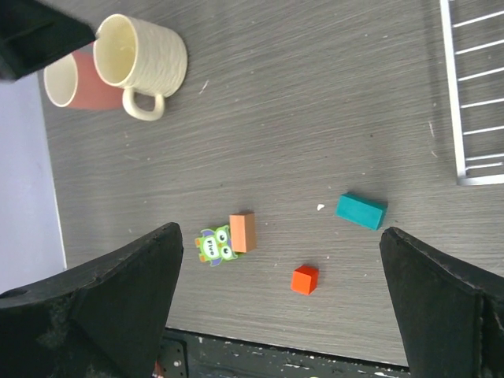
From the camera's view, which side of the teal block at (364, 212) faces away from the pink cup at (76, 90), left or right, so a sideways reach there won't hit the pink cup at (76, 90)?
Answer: right
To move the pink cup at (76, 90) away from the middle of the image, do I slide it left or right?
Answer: left
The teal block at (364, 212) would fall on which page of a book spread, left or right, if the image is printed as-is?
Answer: right
